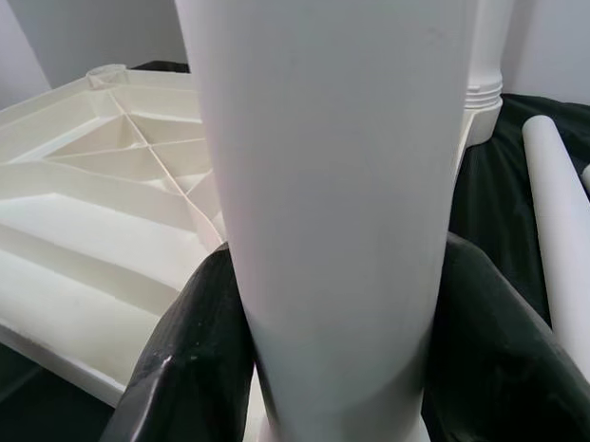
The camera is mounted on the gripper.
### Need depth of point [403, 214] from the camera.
Roughly 53 mm

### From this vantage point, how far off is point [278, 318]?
Roughly 60 mm

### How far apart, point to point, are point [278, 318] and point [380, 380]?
Roughly 20 mm

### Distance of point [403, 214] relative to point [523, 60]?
Roughly 573 mm

